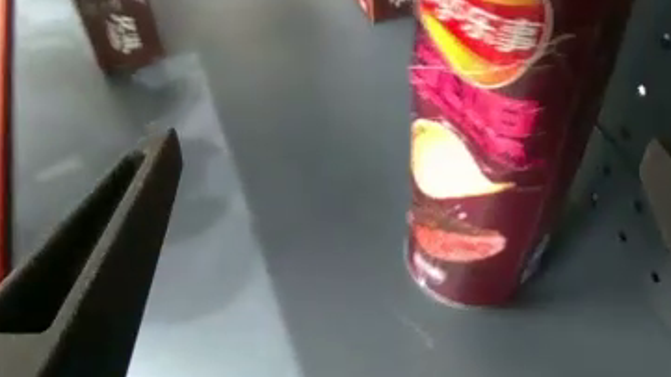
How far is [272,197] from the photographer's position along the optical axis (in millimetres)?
352

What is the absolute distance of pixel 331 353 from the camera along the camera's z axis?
295mm

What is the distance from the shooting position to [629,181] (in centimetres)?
27.9

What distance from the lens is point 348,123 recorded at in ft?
1.248

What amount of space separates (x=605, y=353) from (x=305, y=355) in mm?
143

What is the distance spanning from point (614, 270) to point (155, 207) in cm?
26.8

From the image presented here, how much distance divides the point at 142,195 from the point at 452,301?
0.230m

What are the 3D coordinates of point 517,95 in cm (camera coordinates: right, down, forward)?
(5.8, -3.0, 19.1)

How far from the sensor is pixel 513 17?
16.9cm

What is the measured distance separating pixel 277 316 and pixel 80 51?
0.837ft

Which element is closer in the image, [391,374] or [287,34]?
[391,374]

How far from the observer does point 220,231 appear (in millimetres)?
341

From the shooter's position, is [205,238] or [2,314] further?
[205,238]

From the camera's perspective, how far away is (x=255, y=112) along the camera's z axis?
1.281ft

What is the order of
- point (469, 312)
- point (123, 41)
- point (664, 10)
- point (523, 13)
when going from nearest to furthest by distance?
point (523, 13) < point (664, 10) < point (469, 312) < point (123, 41)

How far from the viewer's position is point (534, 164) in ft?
0.709

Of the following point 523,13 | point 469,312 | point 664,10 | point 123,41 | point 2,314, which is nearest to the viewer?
point 2,314

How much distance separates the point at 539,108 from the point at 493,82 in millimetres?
19

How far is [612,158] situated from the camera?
0.283 metres

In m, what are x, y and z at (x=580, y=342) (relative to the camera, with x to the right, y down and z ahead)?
(0.119, 0.074, 0.290)

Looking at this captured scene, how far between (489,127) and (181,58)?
11.06 inches

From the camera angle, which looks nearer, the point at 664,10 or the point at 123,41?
the point at 664,10

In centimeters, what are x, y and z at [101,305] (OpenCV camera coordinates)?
(-3.3, 1.6, 8.9)
